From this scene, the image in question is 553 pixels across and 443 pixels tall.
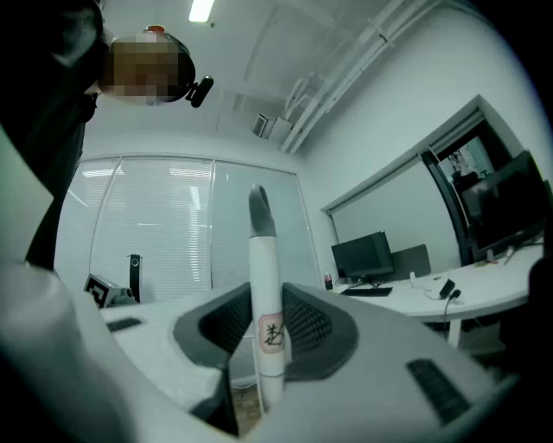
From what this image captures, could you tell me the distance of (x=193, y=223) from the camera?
42.77 inches

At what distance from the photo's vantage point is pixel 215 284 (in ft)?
3.239

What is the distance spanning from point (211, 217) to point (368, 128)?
6.183ft

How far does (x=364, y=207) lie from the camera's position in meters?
1.302

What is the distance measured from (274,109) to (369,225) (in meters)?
2.321

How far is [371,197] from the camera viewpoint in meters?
1.215

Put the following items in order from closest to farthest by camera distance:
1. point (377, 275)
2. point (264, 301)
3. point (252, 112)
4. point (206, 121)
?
point (264, 301) < point (377, 275) < point (206, 121) < point (252, 112)

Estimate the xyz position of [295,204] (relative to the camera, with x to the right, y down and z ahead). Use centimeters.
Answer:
(30.3, -21.4, 165.1)

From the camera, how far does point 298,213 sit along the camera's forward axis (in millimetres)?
1621

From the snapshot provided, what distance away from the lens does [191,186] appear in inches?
47.01

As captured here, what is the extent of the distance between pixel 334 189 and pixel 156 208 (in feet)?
6.440

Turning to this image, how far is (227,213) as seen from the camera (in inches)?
49.42

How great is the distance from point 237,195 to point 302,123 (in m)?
1.275

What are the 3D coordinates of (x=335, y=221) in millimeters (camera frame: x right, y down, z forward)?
(880, -3, 1683)

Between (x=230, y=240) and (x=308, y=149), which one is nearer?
(x=230, y=240)

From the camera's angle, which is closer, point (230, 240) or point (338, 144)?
point (230, 240)

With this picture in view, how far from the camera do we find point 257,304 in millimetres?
84

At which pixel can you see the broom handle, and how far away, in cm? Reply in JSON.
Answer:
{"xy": [263, 286], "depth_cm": 8.5}
